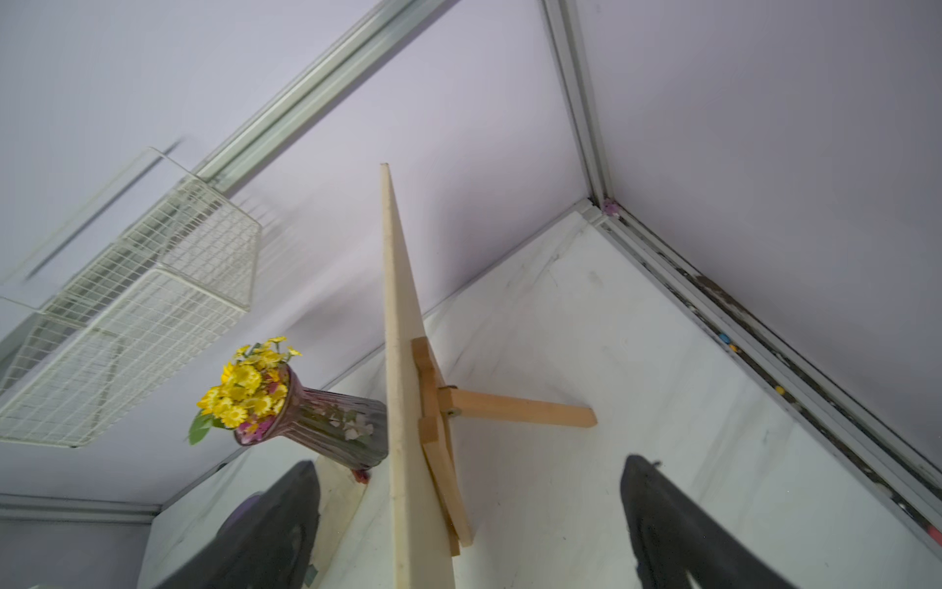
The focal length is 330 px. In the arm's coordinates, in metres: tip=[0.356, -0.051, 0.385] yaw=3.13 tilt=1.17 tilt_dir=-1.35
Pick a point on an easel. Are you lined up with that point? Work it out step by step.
Easel: at (433, 403)
Going straight down, the gripper lands at: (630, 538)
Error right in the picture ≈ -0.104 m
Error up in the picture ≈ 0.078 m
Picture right, in the arm's axes = (cos(yaw), sin(yaw)) = (cos(3.13), sin(3.13)) = (-1.000, 0.012)
Picture up, in the arm's axes = (-sin(yaw), cos(yaw)) = (-0.012, -1.000)
Move = error right × picture right + error up × picture up = -0.104 × (-1.000, 0.012) + 0.078 × (-0.012, -1.000) = (0.103, -0.079) m
Goal = tip + move = (0.356, -0.051) + (0.103, -0.079) = (0.459, -0.130) m
Distance to move = √(0.103² + (-0.079)²) = 0.130 m
Lined up (within 0.02 m)? 0.130 ≥ 0.02, so no
